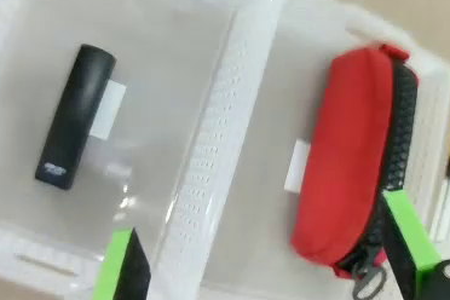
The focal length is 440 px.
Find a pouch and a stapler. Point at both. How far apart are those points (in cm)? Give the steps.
Pouch: pixel (345, 162), depth ≈ 38.1 cm
Stapler: pixel (76, 115), depth ≈ 32.0 cm
Offset in the image plane ≈ 22.2 cm
Depth offset = 38.1 - 32.0 = 6.1 cm
Straight-line distance = sqrt(offset in the image plane^2 + depth offset^2) = sqrt(22.2^2 + 6.1^2) = 23.0 cm
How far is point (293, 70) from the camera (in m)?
0.441
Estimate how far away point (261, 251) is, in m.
0.405
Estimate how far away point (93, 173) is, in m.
0.355
